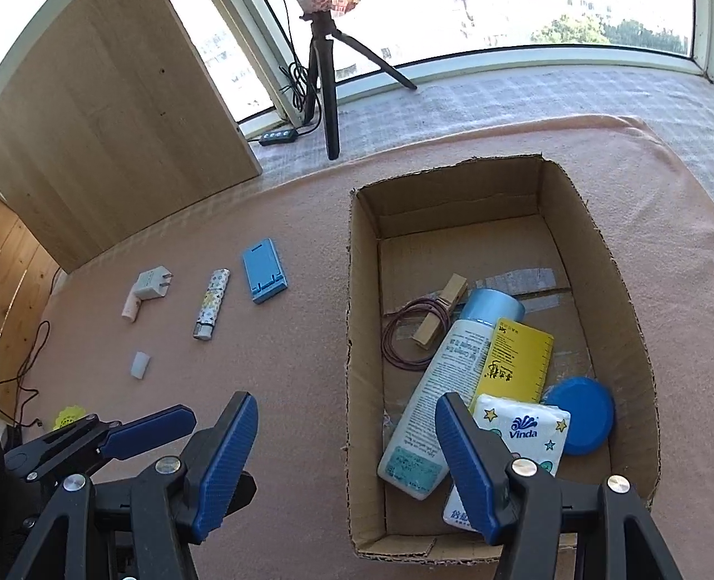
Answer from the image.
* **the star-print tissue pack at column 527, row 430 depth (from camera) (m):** 0.148
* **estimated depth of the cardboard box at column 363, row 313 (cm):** 22.9
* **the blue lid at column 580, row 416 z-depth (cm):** 16.7
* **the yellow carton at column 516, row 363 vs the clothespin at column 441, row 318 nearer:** yellow carton
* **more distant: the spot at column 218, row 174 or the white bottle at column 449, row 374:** spot at column 218, row 174
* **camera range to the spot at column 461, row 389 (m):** 0.191
